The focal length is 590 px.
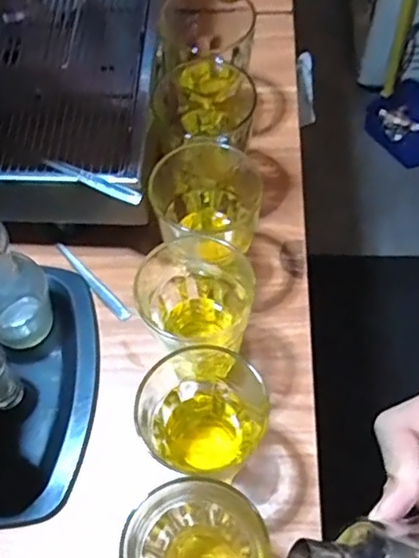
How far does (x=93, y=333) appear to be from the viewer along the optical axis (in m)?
0.547

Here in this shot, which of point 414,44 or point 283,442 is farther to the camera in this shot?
point 414,44

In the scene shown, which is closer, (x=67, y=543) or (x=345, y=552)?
(x=345, y=552)

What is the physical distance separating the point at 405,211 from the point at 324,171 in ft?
1.012

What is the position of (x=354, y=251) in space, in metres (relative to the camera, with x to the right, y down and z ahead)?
(0.471, -0.087, 1.953)

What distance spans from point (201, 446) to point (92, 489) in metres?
0.102

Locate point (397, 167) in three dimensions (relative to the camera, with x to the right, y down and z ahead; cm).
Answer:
(61.1, -35.8, 197.9)

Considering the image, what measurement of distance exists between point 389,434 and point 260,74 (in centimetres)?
53.3

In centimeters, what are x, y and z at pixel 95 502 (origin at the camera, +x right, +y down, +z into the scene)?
(-9.5, 18.8, 47.3)

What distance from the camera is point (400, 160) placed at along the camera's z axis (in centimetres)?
199.4

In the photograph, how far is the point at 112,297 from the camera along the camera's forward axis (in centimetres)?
56.1

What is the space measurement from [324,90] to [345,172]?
27.0 cm

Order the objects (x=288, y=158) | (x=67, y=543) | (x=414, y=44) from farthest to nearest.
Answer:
(x=414, y=44) → (x=288, y=158) → (x=67, y=543)

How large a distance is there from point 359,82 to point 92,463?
6.165 ft

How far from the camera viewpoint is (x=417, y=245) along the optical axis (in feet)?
6.518

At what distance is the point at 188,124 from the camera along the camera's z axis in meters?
0.593

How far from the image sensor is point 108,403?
517mm

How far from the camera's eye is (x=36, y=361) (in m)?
0.537

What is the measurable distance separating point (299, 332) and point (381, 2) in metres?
1.533

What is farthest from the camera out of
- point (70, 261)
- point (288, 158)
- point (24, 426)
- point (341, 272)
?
point (341, 272)

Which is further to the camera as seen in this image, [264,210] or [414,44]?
[414,44]

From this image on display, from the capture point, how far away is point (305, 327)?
21.46 inches

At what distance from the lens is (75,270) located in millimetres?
581
